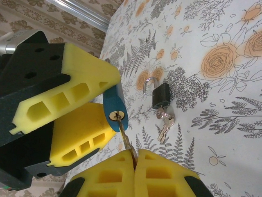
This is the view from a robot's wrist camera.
what is the distance from camera to pixel (195, 49) minus the distance to the key at (126, 139) 11.0 centimeters
Tell me the distance from the viewpoint to the black padlock at (158, 92). 22.9 centimeters
Say whether pixel (202, 23) is located less than 9 centimeters from the camera that shot this. (yes/no) no
is pixel (174, 43) nearer to camera compared to pixel (30, 19)
(yes/no) yes
Find the distance between pixel (43, 157) and the camera. 10.6 centimeters
What distance separates pixel (149, 84) from the camera? 27.7 centimeters
